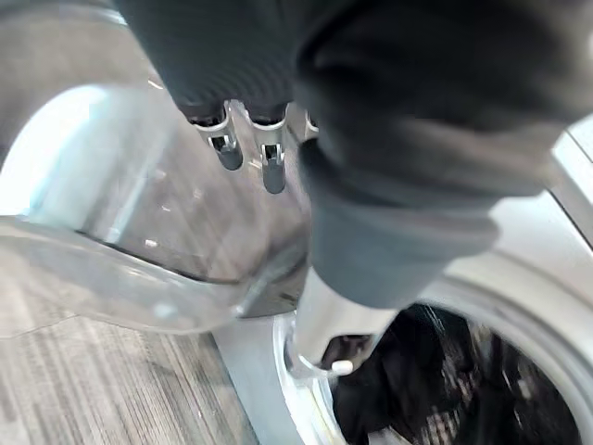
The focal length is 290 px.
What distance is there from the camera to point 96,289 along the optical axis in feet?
0.854

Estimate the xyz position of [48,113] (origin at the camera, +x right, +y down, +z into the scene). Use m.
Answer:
(-0.154, -0.076, 0.174)

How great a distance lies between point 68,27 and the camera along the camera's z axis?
0.150 meters

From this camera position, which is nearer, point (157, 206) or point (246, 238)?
point (157, 206)

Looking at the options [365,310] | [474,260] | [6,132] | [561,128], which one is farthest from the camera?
[474,260]

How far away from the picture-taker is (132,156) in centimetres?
18.8

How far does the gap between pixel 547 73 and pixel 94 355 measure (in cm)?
62.1

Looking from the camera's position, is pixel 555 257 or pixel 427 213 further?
pixel 555 257

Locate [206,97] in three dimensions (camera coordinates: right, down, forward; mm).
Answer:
(-25, -37, 75)

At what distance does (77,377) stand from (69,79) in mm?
477

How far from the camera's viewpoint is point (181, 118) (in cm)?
17.8

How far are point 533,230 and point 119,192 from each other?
29.9cm

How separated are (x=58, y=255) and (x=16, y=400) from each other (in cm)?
38.7

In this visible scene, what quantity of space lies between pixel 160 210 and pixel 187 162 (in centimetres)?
4.0

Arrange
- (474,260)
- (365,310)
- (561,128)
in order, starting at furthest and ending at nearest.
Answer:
1. (474,260)
2. (365,310)
3. (561,128)

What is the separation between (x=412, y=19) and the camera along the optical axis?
4.0cm

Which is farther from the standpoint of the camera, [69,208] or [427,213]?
[69,208]

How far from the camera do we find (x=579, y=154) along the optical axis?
199 mm

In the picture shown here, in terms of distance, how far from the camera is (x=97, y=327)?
50.0 cm

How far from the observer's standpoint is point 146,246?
0.206 metres

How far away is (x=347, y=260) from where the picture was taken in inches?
2.75

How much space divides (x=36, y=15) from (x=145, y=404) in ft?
1.759

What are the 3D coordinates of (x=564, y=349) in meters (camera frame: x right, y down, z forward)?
(0.201, 0.084, 0.220)
